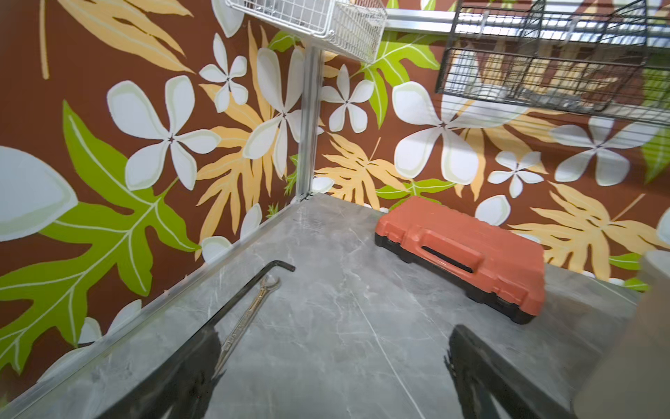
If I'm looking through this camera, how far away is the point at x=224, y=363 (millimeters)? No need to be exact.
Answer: 250 mm
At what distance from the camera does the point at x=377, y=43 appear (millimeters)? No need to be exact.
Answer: 449 mm
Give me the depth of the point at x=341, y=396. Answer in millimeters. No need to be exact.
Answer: 239 mm
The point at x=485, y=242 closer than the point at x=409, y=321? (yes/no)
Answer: No
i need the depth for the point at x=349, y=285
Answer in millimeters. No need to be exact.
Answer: 373 mm
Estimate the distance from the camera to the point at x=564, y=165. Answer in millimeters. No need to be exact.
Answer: 467 mm
